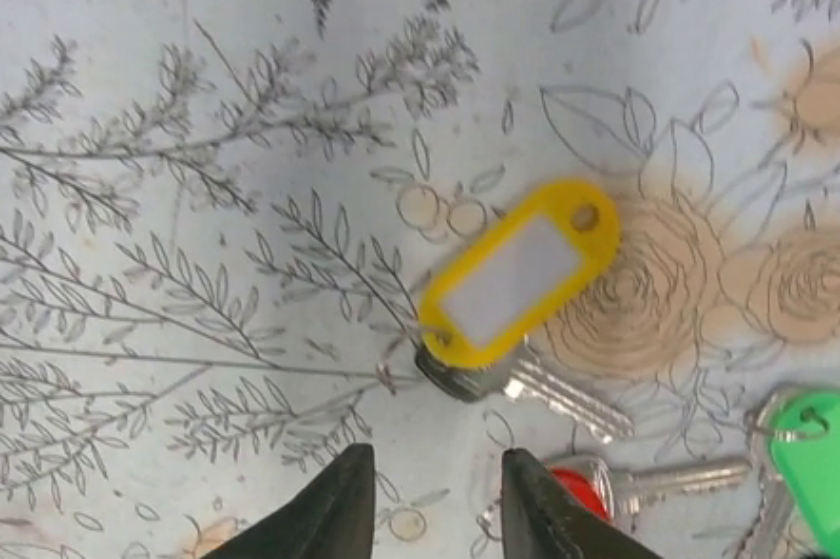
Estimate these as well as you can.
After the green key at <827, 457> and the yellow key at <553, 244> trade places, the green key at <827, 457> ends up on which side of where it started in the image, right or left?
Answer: Left
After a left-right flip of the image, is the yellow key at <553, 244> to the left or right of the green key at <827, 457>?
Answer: Right
